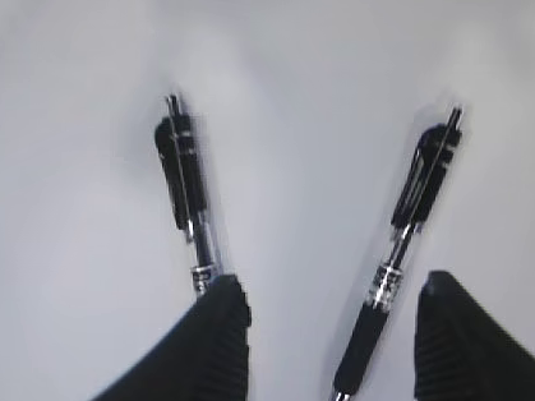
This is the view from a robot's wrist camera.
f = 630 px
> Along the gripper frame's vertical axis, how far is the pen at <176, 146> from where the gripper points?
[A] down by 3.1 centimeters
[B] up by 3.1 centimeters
A
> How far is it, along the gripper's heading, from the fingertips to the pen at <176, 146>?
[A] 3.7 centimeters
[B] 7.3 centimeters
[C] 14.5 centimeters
C
